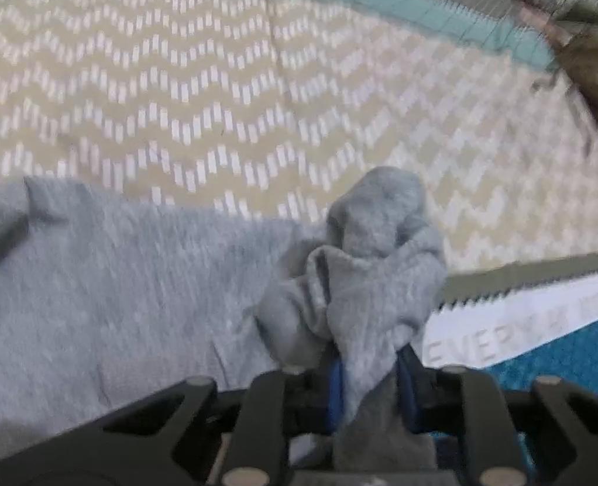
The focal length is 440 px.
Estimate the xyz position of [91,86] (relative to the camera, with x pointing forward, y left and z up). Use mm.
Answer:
(237, 132, 95)

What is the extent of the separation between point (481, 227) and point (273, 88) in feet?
0.566

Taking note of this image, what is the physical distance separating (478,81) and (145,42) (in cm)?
31.4

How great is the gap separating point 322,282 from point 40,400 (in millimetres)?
124

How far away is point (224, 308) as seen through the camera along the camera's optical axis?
0.184 meters

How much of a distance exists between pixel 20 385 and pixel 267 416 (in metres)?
0.121

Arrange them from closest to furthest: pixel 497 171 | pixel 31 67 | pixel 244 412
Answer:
pixel 244 412, pixel 31 67, pixel 497 171

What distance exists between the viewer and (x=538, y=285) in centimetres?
27.6

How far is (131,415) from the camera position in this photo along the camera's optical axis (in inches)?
3.28

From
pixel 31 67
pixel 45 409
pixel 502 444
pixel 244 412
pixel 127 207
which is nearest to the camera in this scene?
pixel 502 444

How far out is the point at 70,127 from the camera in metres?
0.218

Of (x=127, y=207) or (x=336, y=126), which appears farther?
(x=336, y=126)

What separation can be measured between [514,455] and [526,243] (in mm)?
272

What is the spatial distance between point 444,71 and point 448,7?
0.159m

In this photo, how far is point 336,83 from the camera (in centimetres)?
30.6

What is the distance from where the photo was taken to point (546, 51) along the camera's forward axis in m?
0.517

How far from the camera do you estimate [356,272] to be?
15.4 centimetres

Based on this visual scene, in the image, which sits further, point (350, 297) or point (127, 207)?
point (127, 207)

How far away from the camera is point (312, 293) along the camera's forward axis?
0.535 ft

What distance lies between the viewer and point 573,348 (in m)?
0.261

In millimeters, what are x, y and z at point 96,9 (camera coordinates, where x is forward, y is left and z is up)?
(266, 158, 171)

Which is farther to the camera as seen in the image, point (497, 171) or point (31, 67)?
point (497, 171)

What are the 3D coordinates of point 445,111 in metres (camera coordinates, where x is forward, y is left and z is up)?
(0.339, -0.120, 0.111)
